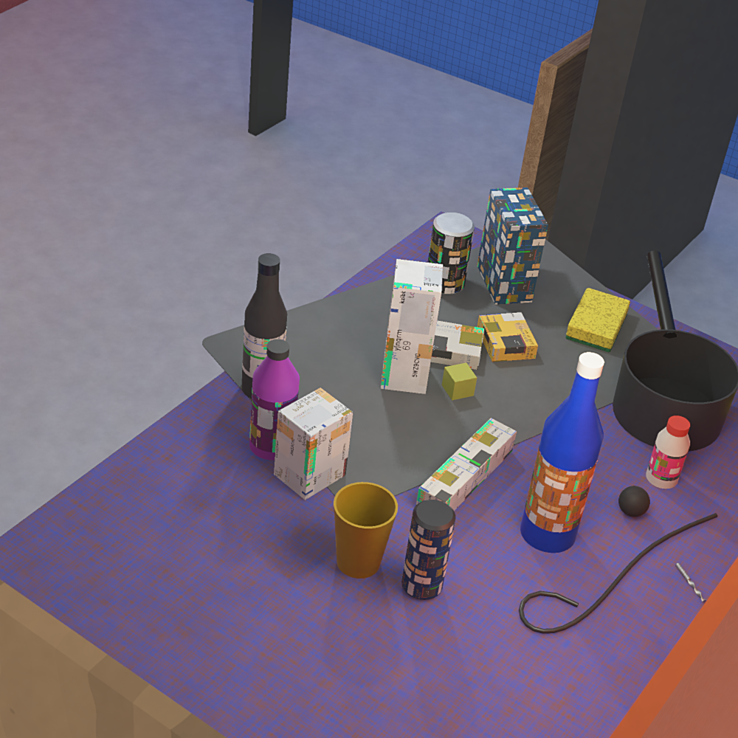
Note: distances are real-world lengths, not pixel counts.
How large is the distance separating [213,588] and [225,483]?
0.188 metres

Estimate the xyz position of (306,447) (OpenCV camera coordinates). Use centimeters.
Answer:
(-8.2, 10.3, 180.6)

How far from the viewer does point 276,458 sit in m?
1.873

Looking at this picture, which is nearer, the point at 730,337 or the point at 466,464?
the point at 466,464

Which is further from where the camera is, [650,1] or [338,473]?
[650,1]

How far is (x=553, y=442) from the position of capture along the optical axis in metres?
1.722

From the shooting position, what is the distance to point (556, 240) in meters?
3.397

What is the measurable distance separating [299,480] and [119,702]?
2.829 ft

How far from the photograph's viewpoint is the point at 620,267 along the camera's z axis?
143.56 inches

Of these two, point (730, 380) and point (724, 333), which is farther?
point (724, 333)

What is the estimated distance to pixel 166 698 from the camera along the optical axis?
3.258ft

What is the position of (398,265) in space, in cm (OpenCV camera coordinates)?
(4.2, -14.8, 197.5)

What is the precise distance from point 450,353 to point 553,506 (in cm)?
39.4

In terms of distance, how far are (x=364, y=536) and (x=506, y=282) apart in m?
0.662

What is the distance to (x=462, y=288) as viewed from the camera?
2.259m

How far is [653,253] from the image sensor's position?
217.9cm

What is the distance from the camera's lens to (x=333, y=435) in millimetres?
1827
